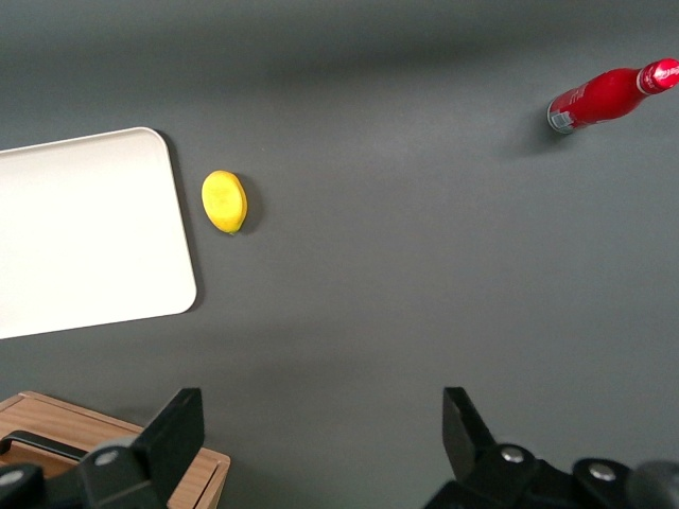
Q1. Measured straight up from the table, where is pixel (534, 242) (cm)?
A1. 0.0 cm.

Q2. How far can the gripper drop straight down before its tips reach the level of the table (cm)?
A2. 43.8 cm.

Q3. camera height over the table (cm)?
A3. 58.4 cm.

